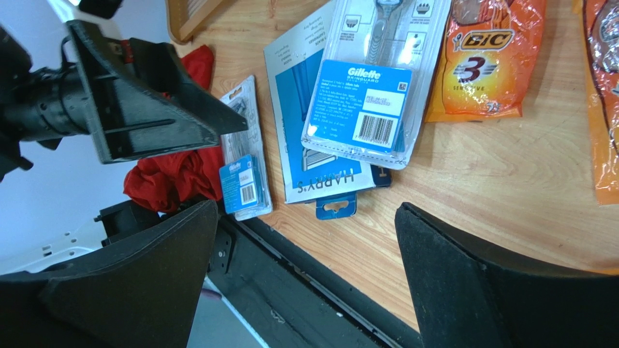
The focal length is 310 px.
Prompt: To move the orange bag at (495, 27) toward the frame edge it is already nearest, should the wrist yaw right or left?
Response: Left.

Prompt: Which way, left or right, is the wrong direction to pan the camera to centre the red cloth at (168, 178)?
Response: Right.

